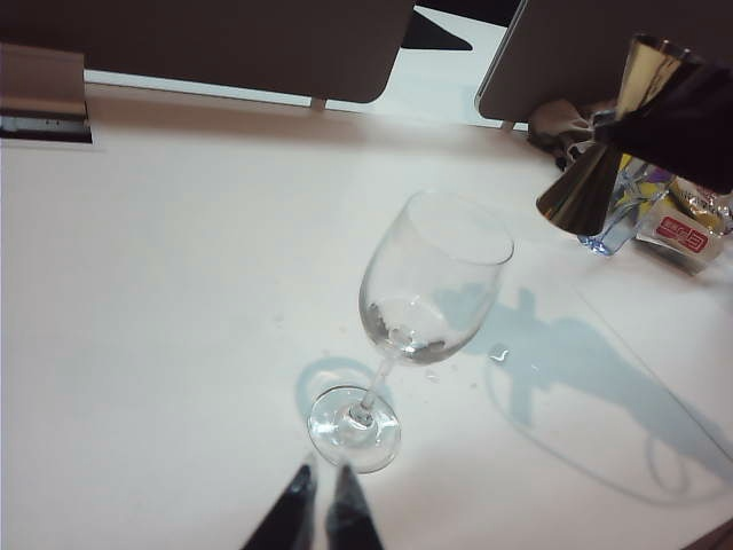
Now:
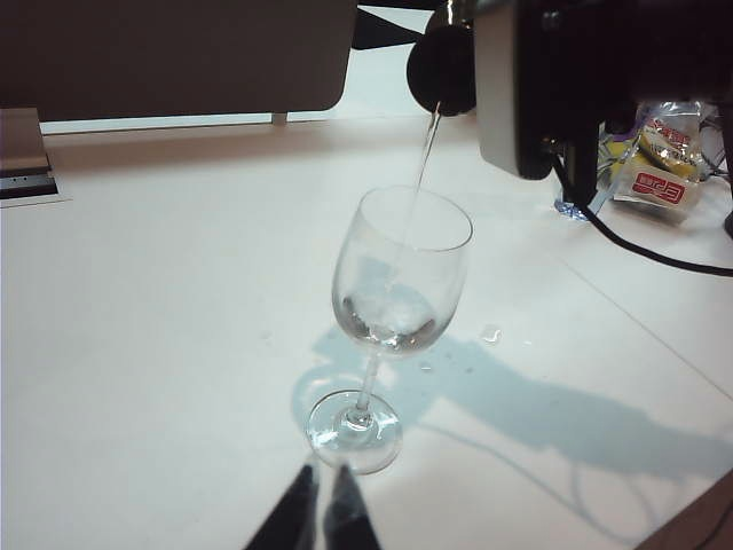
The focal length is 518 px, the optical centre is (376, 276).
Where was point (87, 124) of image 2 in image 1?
[129, 79]
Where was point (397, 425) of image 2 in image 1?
[397, 428]
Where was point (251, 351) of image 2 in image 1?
[262, 331]
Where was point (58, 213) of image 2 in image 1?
[88, 163]
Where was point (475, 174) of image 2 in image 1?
[503, 191]
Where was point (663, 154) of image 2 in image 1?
[692, 201]
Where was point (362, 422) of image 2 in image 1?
[364, 420]
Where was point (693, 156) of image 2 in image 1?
[720, 208]
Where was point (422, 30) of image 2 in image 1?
[470, 39]
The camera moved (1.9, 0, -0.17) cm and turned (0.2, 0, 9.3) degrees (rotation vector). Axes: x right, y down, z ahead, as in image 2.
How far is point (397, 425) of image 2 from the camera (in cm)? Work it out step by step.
In image 1: (397, 428)
Lens distortion: small
Corrected for the turn = (397, 428) rotated by (-0.2, 0, -9.3) degrees = (421, 425)
Shift in x = 421 − 397 = 24 px
Pixels from centre = 421 − 376 = 45 px
Depth = (focal length × move right − pixels from centre × move ahead) / shift = (518 × 1.9 − 45 × (-0.17)) / 24 = (984.2 − (-7.65)) / 24 = 991.85 / 24 = 41.3 cm
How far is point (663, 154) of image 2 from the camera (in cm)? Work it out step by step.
In image 1: (692, 201)
Lens distortion: small
Corrected for the turn = (692, 201) rotated by (-0.2, 0, -9.3) degrees = (676, 153)
Shift in x = 676 − 663 = 13 px
Pixels from centre = 676 − 376 = 300 px
Depth = (focal length × move right − pixels from centre × move ahead) / shift = (518 × 1.9 − 300 × (-0.17)) / 13 = (984.2 − (-51)) / 13 = 1035.2 / 13 = 79.6 cm
